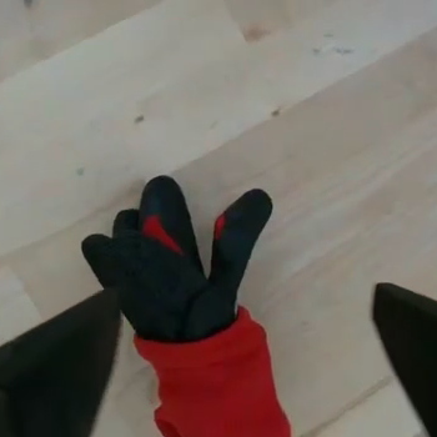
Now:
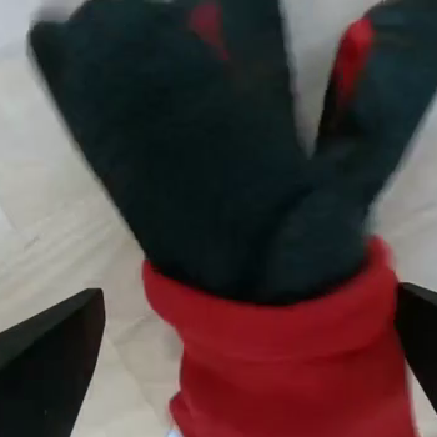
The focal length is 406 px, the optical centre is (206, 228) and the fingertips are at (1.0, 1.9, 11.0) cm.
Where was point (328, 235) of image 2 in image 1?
[216, 306]
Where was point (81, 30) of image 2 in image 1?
[110, 244]
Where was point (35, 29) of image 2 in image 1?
[84, 241]
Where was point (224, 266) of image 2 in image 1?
[170, 330]
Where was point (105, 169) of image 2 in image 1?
[116, 296]
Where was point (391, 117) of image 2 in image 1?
[238, 254]
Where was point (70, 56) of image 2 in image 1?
[103, 255]
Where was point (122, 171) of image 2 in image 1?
[124, 296]
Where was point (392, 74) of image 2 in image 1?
[234, 237]
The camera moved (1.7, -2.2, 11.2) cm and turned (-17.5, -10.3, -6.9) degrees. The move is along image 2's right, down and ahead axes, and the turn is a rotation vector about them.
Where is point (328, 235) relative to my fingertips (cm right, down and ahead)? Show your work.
Match in image 1: (216, 306)
Lens distortion: small
With the camera's turn undone = (216, 306) rotated by (17.5, 10.3, 6.9) degrees = (288, 186)
Parallax in y = 186 - 235 = -49 px
Pixels from centre = 186 - 228 = -42 px
Depth = (focal length * move down - pixels from centre * move ahead) / parallax = (406 * (-2.2) - (-42) * 11.2) / (-49) = (-893.2 - (-470.4)) / (-49) = -422.8 / (-49) = 8.6 cm
Right of the camera = (x - centre x) * depth / focal length = (328 - 206) * 8.6 / 406 = 2.6 cm
Down from the camera = (y - centre y) * depth / focal length = (235 - 228) * 8.6 / 406 = 0.1 cm
Offset = (right, down, depth) - fingertips = (2.6, 0.1, 8.6) - (1.0, 1.9, 11.0) = (1.6, -1.8, -2.4) cm
Between the fingers? no
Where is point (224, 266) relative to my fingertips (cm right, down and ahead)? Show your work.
Match in image 1: (170, 330)
Lens distortion: small
With the camera's turn undone = (170, 330) rotated by (17.5, 10.3, 6.9) degrees = (239, 203)
Parallax in y = 203 - 266 = -63 px
Pixels from centre = 203 - 228 = -25 px
Depth = (focal length * move down - pixels from centre * move ahead) / parallax = (406 * (-2.2) - (-25) * 11.2) / (-63) = (-893.2 - (-280)) / (-63) = -613.2 / (-63) = 9.7 cm
Right of the camera = (x - centre x) * depth / focal length = (224 - 206) * 9.7 / 406 = 0.4 cm
Down from the camera = (y - centre y) * depth / focal length = (266 - 228) * 9.7 / 406 = 0.9 cm
Offset = (right, down, depth) - fingertips = (0.4, 0.9, 9.7) - (1.0, 1.9, 11.0) = (-0.6, -1.0, -1.3) cm
Between the fingers? maybe
